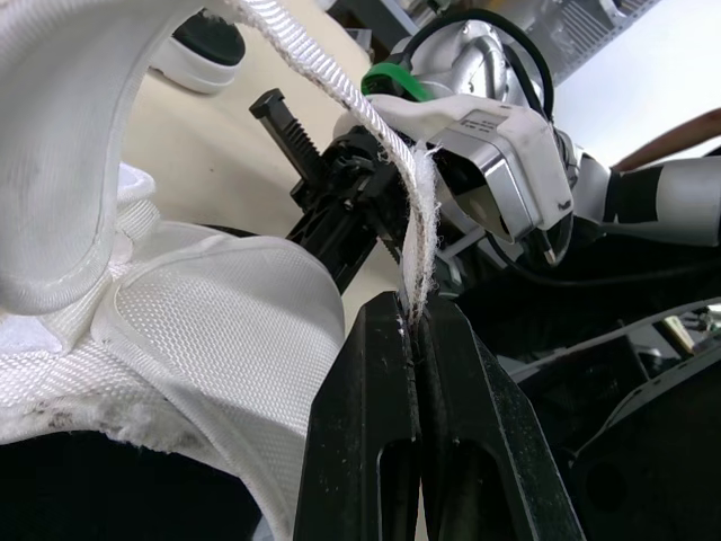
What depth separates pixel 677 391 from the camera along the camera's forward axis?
28.3 centimetres

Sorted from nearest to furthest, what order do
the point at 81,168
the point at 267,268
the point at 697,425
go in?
the point at 81,168, the point at 267,268, the point at 697,425

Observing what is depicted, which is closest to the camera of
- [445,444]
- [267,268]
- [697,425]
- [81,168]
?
[445,444]

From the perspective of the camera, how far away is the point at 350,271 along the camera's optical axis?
0.193 metres

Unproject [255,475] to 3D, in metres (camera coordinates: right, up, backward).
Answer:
(-0.022, -0.041, -0.087)

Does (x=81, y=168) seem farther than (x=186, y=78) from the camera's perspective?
No

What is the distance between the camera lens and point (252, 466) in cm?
8.8

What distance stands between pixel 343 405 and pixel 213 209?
204mm

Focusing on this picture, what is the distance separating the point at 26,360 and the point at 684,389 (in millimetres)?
340

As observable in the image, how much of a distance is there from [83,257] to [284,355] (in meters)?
0.051

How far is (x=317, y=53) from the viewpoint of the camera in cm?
6.3

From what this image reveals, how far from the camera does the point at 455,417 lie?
5.9 centimetres

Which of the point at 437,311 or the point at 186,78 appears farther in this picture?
the point at 186,78

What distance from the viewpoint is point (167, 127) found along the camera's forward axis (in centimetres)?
25.0

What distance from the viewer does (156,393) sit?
0.090 metres

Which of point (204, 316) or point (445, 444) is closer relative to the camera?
point (445, 444)

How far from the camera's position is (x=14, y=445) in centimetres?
10.2

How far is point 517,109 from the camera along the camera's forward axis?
0.163m

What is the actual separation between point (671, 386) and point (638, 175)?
0.151m

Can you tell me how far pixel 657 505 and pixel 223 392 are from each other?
295 millimetres

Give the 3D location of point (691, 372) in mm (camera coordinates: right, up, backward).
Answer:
(211, -66, -280)

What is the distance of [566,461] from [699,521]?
0.094m

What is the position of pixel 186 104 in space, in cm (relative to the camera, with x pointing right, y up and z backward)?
(-11.1, 10.4, -27.5)
